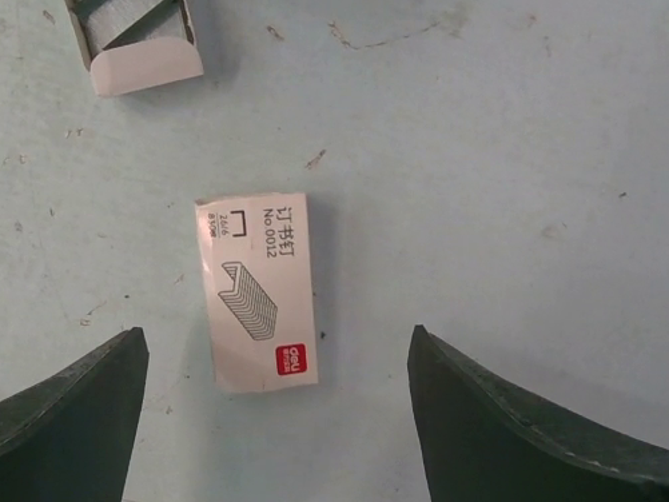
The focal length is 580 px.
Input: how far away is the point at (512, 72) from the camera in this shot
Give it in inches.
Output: around 7.0 inches
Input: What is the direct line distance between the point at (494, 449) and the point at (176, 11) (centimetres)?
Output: around 13.7 centimetres
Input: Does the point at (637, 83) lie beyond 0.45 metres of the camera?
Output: no
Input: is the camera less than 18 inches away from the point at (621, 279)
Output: yes
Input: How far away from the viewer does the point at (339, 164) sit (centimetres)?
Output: around 17.3 centimetres
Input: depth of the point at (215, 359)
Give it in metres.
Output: around 0.157 metres
